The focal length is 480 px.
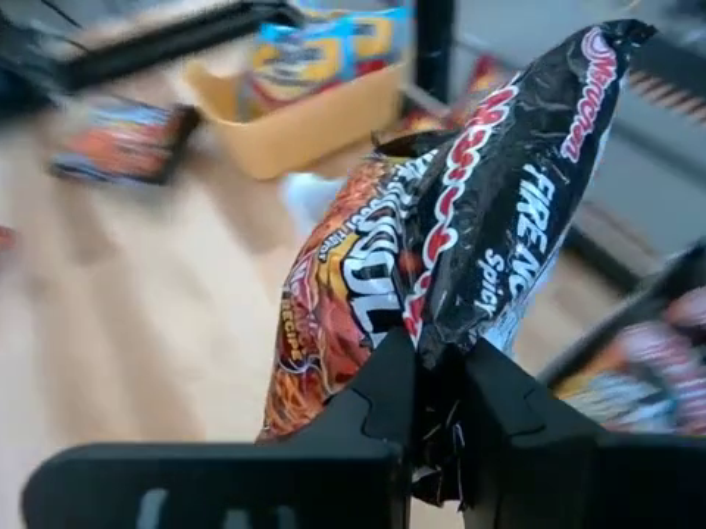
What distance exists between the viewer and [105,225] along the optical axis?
479 mm

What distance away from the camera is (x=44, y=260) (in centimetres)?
45.7

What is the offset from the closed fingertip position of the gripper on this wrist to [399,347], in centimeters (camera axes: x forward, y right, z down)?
(-1.6, -0.7, -0.3)

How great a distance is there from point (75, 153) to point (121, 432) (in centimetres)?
30.3

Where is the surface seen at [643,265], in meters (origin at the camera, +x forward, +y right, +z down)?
(0.357, 0.225, 0.001)

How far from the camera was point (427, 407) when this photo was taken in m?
0.091

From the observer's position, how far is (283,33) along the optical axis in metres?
0.459

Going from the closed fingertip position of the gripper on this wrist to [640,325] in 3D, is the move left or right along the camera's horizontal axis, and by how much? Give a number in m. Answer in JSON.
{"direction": "right", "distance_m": 0.148}

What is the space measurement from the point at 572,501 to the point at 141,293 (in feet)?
1.400

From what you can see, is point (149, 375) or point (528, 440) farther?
point (149, 375)

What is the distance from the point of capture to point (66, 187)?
20.40 inches

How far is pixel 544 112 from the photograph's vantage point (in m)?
0.112

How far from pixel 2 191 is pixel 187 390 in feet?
1.133

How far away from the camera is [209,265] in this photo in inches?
17.08

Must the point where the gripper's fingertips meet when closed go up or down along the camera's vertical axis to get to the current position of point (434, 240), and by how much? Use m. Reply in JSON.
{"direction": "up", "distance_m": 0.025}

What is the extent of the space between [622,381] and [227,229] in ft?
1.151

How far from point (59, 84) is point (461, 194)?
67.7 centimetres

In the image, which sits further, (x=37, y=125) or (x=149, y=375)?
(x=37, y=125)

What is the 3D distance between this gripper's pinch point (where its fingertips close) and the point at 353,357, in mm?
17

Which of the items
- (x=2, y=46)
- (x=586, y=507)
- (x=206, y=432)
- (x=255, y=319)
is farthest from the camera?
(x=2, y=46)

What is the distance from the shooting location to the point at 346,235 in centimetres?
12.5

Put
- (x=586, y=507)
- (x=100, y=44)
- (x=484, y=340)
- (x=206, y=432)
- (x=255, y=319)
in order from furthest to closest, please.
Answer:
(x=100, y=44), (x=255, y=319), (x=206, y=432), (x=484, y=340), (x=586, y=507)

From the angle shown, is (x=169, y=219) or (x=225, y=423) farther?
(x=169, y=219)

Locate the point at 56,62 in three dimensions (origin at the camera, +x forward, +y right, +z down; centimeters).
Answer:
(62.9, -38.1, -26.0)

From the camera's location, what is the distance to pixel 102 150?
0.486 meters

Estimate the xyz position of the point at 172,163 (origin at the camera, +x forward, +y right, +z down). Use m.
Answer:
(0.480, -0.177, -0.099)

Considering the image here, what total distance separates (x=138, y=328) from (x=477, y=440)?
0.378 metres
